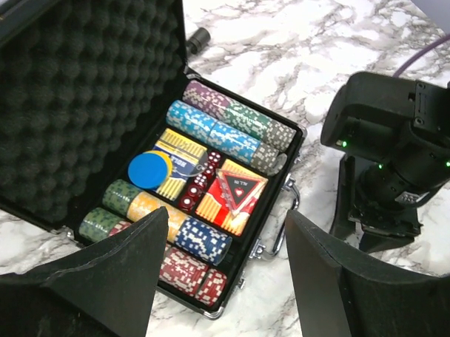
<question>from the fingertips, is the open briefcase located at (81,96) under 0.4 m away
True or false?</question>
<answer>True</answer>
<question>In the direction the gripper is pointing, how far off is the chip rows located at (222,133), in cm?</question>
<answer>About 23.0 cm</answer>
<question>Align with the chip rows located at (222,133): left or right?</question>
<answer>Left</answer>
